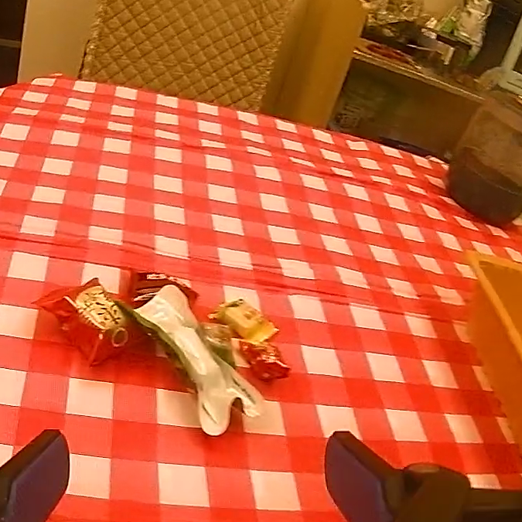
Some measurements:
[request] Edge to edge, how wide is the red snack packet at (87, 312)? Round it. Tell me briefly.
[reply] Looks like 5 cm.
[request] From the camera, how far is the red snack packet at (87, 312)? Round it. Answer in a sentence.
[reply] It's about 36 cm away.
